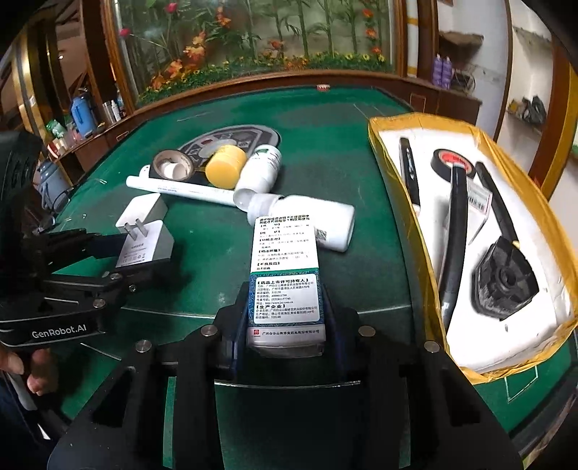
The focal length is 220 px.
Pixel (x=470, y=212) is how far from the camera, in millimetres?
132 mm
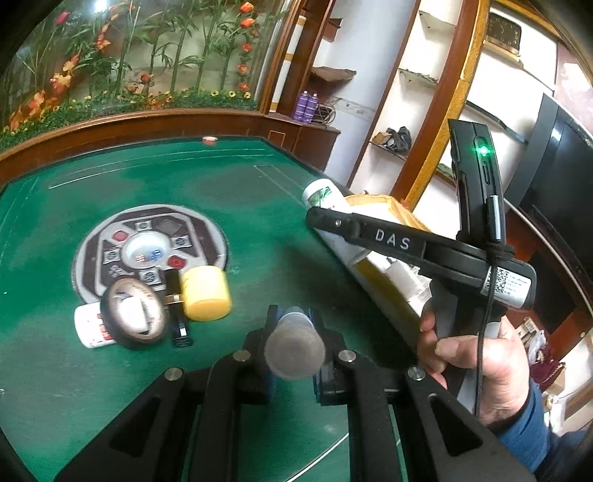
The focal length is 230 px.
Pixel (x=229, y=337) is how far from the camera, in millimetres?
177 mm
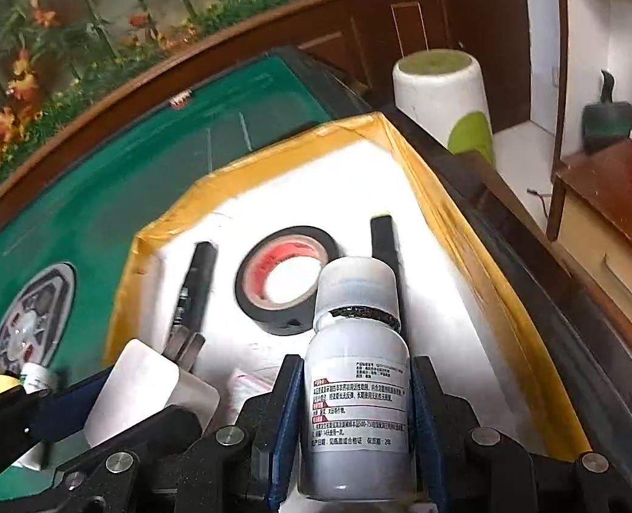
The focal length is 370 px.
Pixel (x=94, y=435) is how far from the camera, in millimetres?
118 mm
